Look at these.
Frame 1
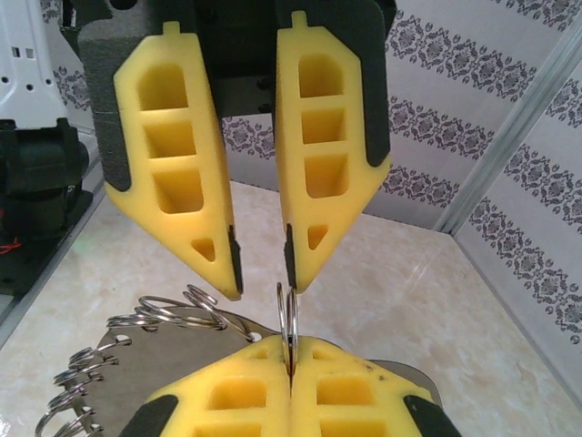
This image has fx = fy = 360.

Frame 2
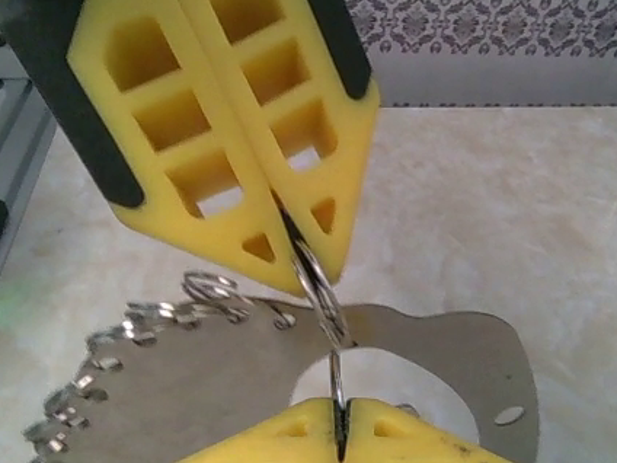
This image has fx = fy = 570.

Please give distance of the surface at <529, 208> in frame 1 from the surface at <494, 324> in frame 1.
255 millimetres
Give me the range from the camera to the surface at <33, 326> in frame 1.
342 millimetres
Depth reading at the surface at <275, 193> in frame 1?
721 millimetres
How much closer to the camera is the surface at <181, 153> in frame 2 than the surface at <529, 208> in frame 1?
597 millimetres
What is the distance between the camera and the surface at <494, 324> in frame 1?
595 millimetres
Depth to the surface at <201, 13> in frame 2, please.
92 millimetres
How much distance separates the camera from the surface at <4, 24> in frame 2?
88 millimetres
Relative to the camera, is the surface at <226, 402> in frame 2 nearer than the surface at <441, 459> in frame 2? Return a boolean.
false
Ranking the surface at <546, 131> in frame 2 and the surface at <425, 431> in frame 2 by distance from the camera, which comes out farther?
the surface at <546, 131> in frame 2
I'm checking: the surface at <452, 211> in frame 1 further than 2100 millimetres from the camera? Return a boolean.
false
